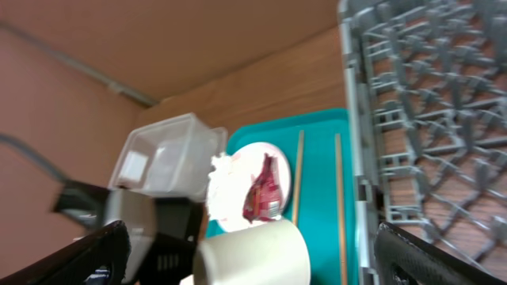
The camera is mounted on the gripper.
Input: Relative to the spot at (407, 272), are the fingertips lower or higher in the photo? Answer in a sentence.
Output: In the photo, the fingertips appear higher than the spot at (407, 272).
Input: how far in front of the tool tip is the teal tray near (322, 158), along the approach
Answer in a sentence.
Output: The approach-axis offset between the TCP and the teal tray near (322, 158) is 318 mm.
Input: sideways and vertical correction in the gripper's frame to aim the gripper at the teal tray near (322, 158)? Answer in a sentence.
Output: Aligning the claw with the teal tray near (322, 158) in the gripper's frame takes 119 mm to the right and 139 mm down.
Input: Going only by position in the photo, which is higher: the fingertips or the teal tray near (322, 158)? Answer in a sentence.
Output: The teal tray near (322, 158) is higher in the photo.
